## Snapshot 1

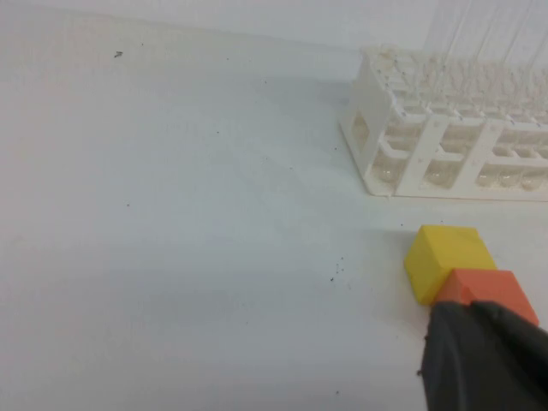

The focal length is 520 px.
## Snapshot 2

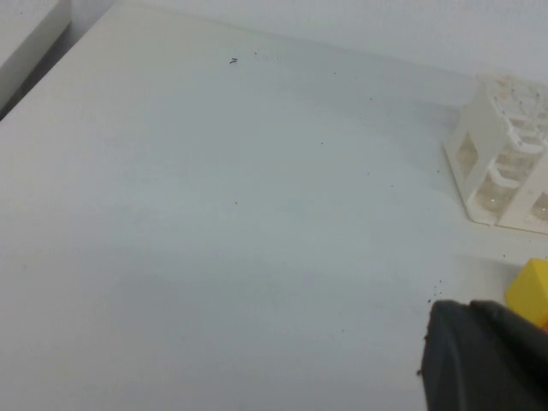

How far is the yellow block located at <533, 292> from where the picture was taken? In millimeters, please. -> around 312 millimeters
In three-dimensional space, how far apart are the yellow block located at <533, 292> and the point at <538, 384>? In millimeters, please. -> around 261 millimeters
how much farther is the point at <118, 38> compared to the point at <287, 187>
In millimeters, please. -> around 174 millimeters
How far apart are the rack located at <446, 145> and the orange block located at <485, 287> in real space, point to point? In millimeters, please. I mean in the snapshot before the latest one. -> around 132 millimeters
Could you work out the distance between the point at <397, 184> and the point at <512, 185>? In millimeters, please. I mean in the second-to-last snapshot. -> around 87 millimeters
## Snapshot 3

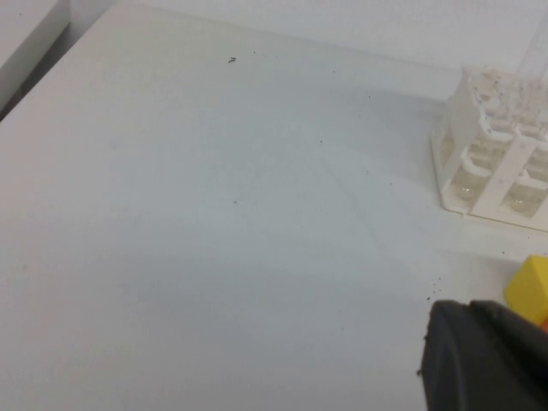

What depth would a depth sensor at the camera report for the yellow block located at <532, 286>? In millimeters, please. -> around 315 millimeters
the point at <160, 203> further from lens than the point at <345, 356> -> yep
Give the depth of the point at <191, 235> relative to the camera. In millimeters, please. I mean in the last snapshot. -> around 339 millimeters
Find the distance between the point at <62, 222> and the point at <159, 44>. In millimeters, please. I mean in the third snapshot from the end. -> around 294 millimeters
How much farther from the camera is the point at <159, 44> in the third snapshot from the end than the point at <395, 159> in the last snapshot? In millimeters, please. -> 109 millimeters
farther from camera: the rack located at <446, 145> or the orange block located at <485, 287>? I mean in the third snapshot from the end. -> the rack
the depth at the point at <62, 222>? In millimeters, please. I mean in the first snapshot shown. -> around 323 millimeters
